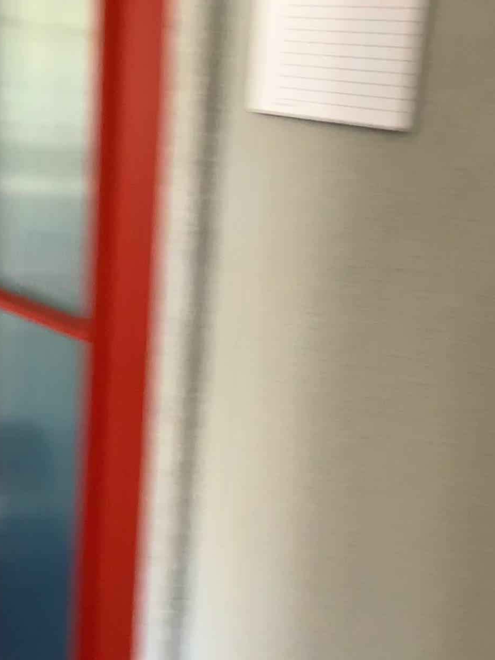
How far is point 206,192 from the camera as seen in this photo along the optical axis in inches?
42.2

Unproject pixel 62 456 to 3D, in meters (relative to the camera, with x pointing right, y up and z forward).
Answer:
(-0.34, -0.23, 1.60)

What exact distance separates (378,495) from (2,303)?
89 centimetres

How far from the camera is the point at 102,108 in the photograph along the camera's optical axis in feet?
3.81

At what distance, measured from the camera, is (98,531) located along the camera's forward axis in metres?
1.48

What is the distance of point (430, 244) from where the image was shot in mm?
901

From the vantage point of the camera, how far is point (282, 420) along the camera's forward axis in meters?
1.08

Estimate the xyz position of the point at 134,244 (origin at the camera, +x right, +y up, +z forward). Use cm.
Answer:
(-17, 13, 126)

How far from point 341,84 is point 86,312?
2.01 ft

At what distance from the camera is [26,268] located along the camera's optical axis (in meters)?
1.58

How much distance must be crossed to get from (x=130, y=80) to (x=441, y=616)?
0.80 metres

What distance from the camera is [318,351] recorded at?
3.37 feet

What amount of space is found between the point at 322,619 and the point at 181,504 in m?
0.24

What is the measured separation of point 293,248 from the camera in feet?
3.33

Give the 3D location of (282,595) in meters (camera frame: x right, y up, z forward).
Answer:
(0.05, -0.35, 1.15)

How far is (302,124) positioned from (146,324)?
1.44 feet

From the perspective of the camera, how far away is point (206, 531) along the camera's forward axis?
1206 mm
